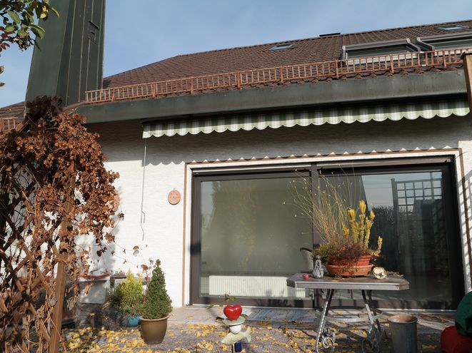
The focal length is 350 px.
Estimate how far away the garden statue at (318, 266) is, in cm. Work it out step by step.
Edges: (319, 255), (315, 278)
Real size ≈ 24.8 cm
Apparent size = √((319 − 315)² + (278 − 255)²) = 23 px
Distance from the camera = focal length × real size ÷ apparent size = 350 × 24.8 ÷ 23 = 377.4 cm
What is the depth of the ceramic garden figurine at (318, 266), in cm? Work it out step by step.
Edges: (319, 255), (315, 278)
Real size ≈ 24.8 cm
Apparent size = √((319 − 315)² + (278 − 255)²) = 23 px
Distance from the camera = focal length × real size ÷ apparent size = 350 × 24.8 ÷ 23 = 377.4 cm
